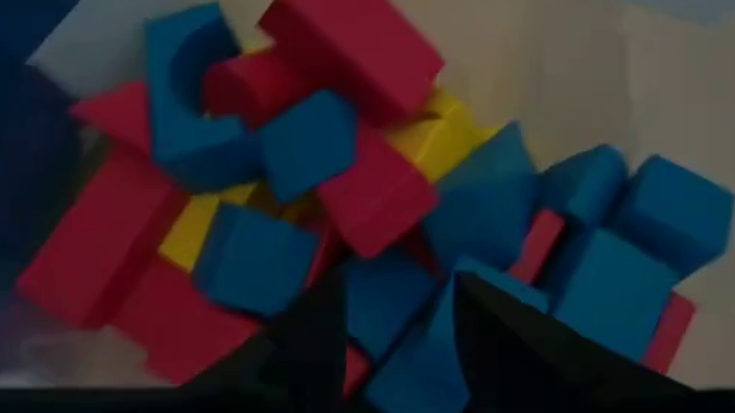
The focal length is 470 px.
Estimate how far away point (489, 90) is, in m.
0.227
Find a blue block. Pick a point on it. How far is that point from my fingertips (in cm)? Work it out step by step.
Where the fingertips would meet: at (404, 289), depth ~ 11.0 cm
Blue block: at (673, 217), depth ~ 13.6 cm
Forward = object depth - fingertip depth = 13.6 - 11.0 = 2.6 cm
Right of the fingertips ~ 8.1 cm
Down from the fingertips ~ -1.6 cm
Distance = sqrt(forward**2 + right**2 + down**2) = sqrt(2.6**2 + 8.1**2 + (-1.6)**2) = 8.7 cm
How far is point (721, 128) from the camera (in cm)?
20.9
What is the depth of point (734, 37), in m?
0.221
